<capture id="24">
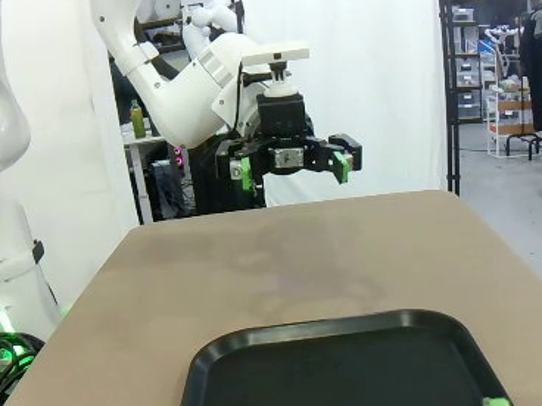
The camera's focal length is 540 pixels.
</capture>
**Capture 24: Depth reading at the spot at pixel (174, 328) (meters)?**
0.578 m.

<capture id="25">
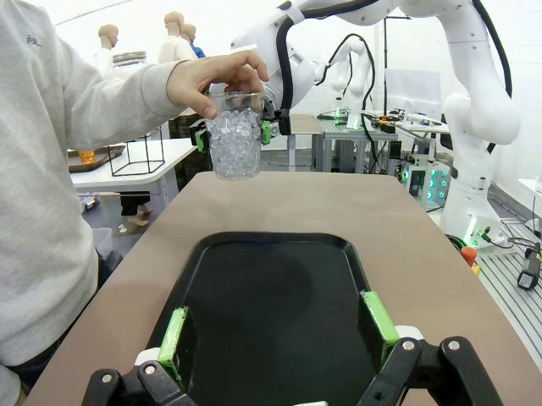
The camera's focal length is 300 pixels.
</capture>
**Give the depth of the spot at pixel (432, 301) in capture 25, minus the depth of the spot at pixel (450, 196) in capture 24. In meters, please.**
-0.483 m.

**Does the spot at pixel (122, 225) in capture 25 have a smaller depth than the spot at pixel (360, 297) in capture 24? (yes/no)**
No.

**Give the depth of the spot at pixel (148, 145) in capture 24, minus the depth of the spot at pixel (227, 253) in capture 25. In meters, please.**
2.640 m.

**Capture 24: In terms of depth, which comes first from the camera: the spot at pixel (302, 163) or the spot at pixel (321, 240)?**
The spot at pixel (302, 163).

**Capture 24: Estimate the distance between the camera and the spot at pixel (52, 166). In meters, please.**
1.828 m.

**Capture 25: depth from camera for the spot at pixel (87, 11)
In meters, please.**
2.945 m.

